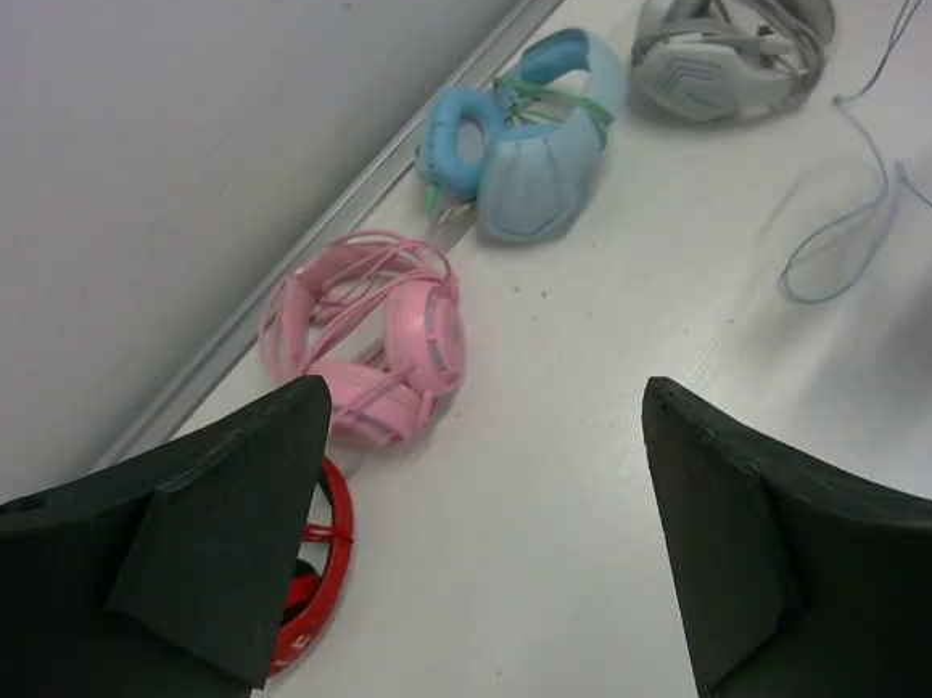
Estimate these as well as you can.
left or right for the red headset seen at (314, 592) left
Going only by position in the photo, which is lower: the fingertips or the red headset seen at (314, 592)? the red headset seen at (314, 592)
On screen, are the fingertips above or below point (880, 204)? below
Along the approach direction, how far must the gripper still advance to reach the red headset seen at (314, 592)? 5.9 centimeters
